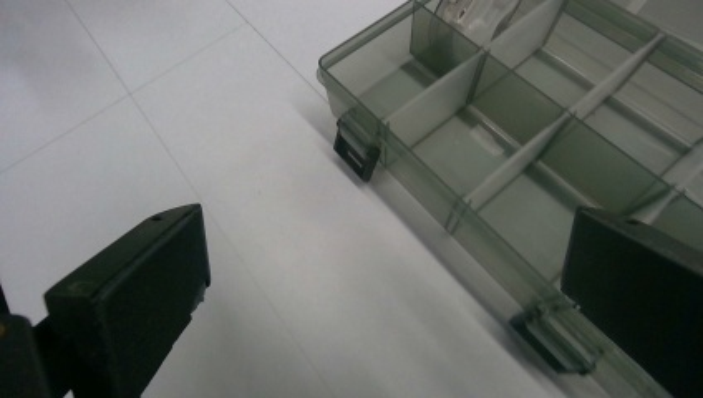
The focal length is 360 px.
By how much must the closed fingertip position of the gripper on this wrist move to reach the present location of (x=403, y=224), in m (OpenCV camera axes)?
(0.018, 0.007, 0.070)

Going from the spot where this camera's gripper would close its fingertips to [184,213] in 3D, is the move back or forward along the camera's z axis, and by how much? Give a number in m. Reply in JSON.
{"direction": "back", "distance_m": 0.029}

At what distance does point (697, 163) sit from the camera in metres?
0.154

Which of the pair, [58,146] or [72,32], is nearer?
[58,146]

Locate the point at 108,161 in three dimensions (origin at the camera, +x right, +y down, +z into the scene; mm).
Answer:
(-145, -22, 214)

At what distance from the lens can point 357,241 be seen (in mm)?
181

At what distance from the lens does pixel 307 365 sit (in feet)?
0.527

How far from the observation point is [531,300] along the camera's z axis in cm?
14.2

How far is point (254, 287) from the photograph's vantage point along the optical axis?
177 millimetres

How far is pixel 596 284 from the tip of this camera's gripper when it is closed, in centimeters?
5.8

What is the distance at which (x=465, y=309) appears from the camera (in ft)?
0.537

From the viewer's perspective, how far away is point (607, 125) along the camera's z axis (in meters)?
0.194

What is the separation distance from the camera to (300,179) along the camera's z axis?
198mm

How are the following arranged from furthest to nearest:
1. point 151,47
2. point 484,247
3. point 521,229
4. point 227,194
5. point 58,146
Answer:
point 151,47 → point 58,146 → point 227,194 → point 521,229 → point 484,247

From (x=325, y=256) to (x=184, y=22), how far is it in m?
0.202

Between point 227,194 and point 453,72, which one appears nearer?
point 453,72

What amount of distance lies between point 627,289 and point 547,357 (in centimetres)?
8.5

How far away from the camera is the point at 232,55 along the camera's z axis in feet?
0.784

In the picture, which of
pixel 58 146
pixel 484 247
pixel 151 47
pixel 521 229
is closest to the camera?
pixel 484 247

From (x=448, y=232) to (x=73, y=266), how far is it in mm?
196

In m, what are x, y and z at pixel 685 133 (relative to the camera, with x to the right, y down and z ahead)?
(0.175, -0.034, 0.188)

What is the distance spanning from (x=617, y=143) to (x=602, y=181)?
0.044 meters

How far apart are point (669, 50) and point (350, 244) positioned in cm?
17.5

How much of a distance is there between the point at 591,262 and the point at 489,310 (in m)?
0.089

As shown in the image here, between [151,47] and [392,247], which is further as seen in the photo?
[151,47]

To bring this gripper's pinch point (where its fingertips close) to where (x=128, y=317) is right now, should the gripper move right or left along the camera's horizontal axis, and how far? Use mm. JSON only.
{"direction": "left", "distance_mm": 47}

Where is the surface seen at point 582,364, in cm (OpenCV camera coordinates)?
(8.2, 5.9, 12.7)
